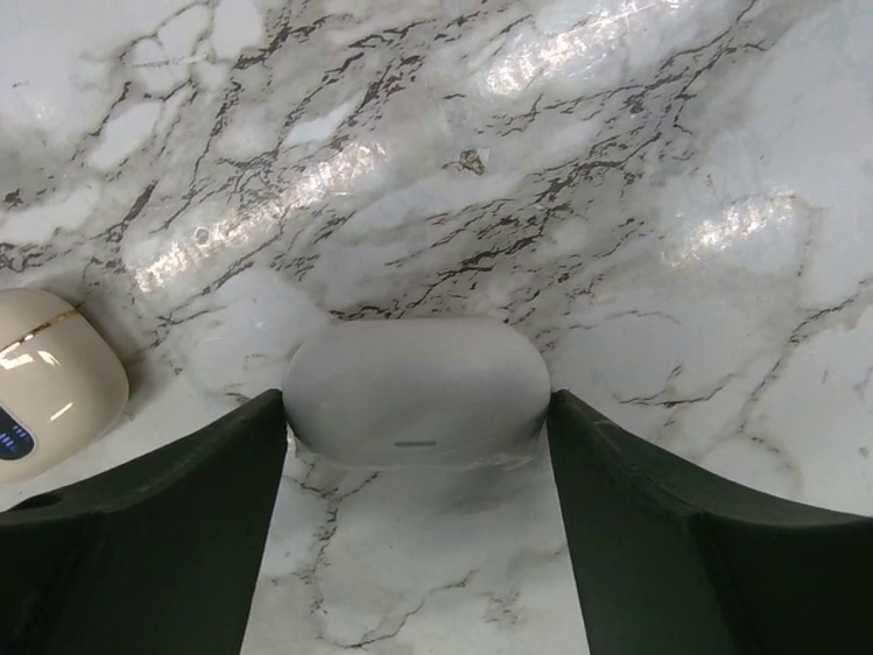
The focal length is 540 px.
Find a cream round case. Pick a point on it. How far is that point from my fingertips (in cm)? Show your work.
Where the fingertips would meet: pixel (417, 401), depth ≈ 14.9 cm
Cream round case: pixel (48, 382), depth ≈ 12.8 cm
Ahead = object depth − fingertip depth = 12.8 − 14.9 = -2.1 cm
Right of the fingertips ≈ -8.9 cm
Down from the fingertips ≈ -0.7 cm
Distance = √(ahead² + right² + down²) = √((-2.1)² + (-8.9)² + (-0.7)²) = 9.2 cm
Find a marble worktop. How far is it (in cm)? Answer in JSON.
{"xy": [613, 164], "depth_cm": 13.2}
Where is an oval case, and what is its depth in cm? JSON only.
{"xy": [416, 393], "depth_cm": 12.7}
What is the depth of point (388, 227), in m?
0.14
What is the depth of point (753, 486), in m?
0.16
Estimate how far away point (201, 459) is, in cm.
9.4
